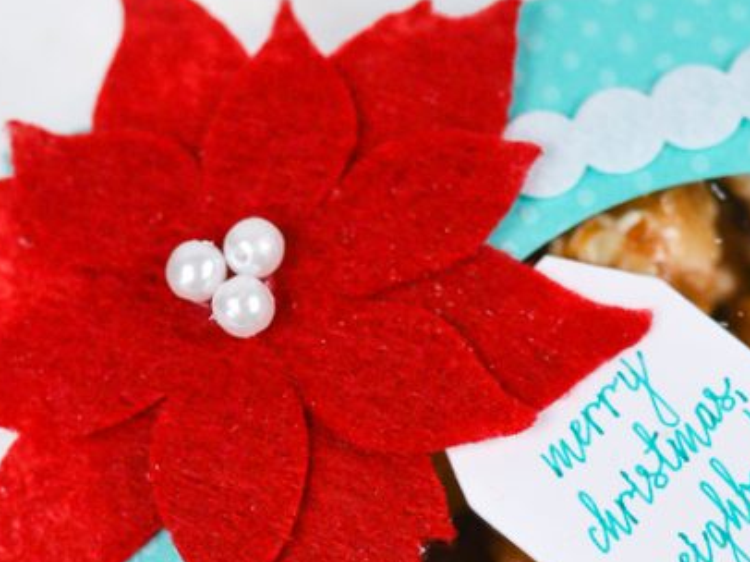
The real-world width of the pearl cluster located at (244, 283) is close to 0.6 inches.
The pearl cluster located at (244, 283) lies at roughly 10.9 inches from the camera.
